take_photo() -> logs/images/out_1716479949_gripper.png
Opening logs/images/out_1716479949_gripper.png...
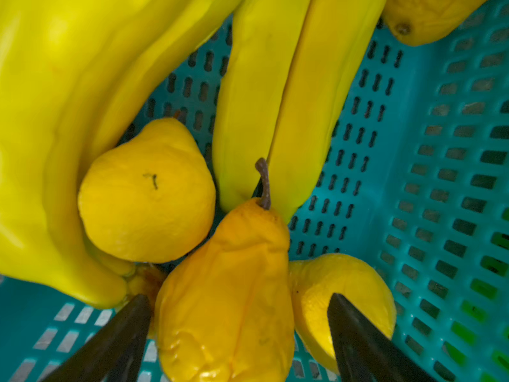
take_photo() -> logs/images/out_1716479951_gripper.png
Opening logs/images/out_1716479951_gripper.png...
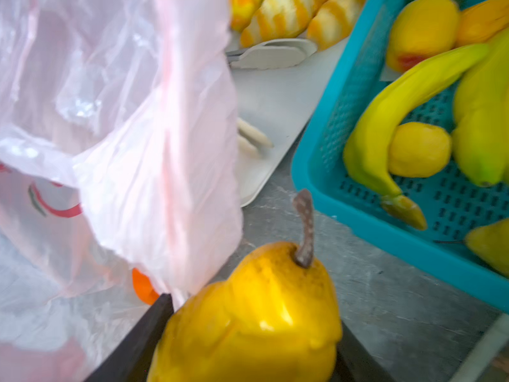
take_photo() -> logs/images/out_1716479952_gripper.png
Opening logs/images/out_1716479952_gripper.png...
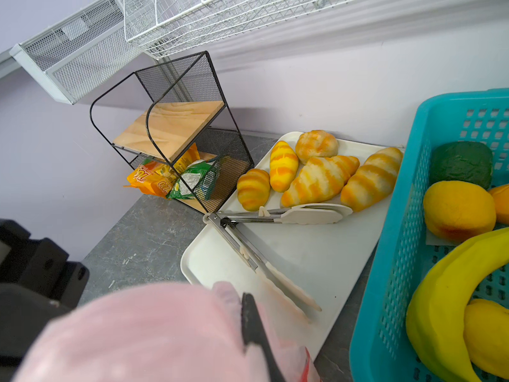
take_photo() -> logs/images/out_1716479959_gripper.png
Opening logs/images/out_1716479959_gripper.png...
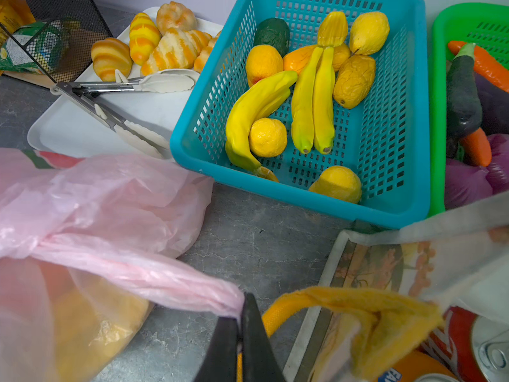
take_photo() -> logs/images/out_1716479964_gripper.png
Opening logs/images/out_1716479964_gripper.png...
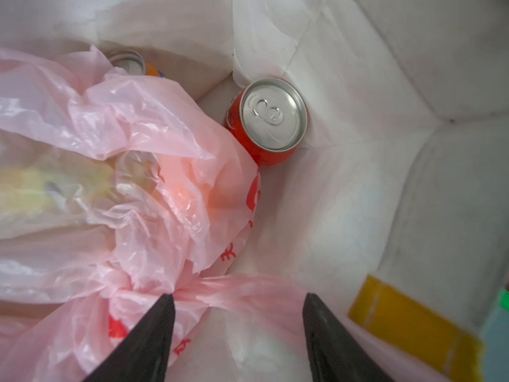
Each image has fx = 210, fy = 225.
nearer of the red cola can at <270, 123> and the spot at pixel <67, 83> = The spot at pixel <67, 83>
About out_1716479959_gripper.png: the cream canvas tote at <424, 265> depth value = 6 inches
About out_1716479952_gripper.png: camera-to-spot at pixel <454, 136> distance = 12 inches
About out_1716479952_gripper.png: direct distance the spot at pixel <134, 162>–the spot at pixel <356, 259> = 23 inches
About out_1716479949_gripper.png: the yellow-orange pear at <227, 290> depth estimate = 3 inches
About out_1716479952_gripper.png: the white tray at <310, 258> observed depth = 13 inches
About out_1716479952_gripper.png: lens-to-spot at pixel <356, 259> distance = 12 inches
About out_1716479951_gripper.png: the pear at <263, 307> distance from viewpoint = 2 inches
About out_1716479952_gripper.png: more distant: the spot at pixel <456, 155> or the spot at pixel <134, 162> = The spot at pixel <134, 162>
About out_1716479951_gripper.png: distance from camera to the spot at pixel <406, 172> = 9 inches
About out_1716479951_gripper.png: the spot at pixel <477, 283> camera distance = 6 inches
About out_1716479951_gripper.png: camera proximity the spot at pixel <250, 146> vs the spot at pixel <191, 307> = The spot at pixel <191, 307>
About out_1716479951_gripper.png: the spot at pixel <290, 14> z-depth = 12 inches
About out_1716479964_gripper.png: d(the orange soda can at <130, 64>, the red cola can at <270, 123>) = 4 inches
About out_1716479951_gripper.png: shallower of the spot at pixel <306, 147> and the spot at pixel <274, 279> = The spot at pixel <274, 279>
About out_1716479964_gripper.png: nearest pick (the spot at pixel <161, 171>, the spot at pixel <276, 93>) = The spot at pixel <161, 171>
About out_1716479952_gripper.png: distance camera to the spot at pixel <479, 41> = 11 inches
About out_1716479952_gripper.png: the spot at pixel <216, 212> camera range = 17 inches
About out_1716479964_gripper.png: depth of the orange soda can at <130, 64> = 6 inches
